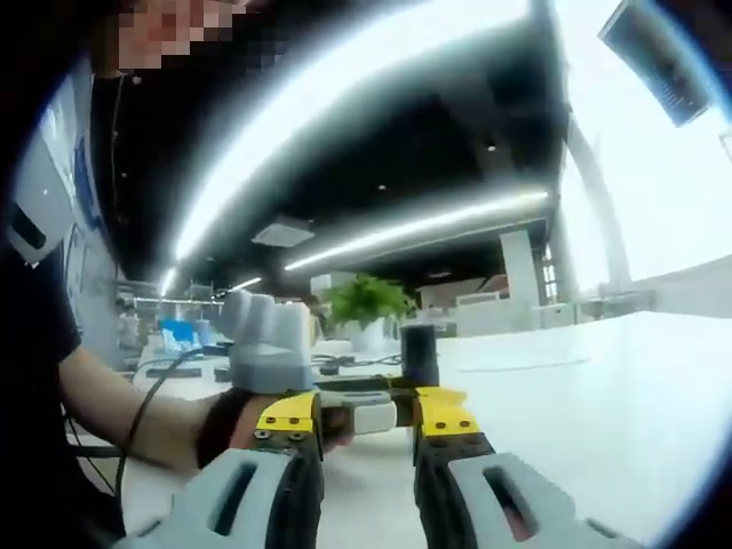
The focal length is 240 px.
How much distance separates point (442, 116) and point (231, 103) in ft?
6.401

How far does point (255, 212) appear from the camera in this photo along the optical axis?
3.213 meters

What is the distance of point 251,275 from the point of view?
4.920 meters

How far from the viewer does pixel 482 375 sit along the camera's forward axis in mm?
416

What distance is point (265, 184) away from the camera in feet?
8.721

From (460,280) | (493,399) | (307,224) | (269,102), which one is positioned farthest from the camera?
(460,280)

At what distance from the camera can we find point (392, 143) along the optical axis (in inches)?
89.47

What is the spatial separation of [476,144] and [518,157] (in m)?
0.664

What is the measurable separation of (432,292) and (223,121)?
15.852ft

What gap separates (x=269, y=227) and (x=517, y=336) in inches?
144.53

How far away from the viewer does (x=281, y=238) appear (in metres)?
3.925

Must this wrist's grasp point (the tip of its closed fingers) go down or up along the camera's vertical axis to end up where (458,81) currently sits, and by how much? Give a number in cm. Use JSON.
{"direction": "up", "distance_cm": 175.0}

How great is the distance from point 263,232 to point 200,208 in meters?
1.172

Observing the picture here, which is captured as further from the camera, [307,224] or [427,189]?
[307,224]

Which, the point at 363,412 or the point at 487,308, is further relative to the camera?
the point at 487,308

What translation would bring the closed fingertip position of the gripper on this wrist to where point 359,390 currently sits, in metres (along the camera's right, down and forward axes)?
(-0.027, 0.045, 0.081)

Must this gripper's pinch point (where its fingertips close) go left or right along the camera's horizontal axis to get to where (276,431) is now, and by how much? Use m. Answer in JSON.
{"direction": "left", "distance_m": 0.049}

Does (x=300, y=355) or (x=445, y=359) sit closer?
(x=300, y=355)

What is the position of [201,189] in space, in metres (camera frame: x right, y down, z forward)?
(-2.275, -1.208, 2.380)

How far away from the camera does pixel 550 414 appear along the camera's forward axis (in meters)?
0.195

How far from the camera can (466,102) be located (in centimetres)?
166.7

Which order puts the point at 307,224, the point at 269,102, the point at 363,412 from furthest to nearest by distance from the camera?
the point at 307,224 > the point at 269,102 > the point at 363,412

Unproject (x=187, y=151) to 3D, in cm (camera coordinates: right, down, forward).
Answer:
(-204.3, -140.6, 171.7)

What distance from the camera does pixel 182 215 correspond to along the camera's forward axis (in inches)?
108.76

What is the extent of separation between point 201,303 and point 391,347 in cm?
506.4

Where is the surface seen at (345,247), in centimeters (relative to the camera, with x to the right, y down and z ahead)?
(-57.2, -63.8, 444.6)

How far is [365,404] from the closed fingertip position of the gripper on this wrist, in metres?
0.046
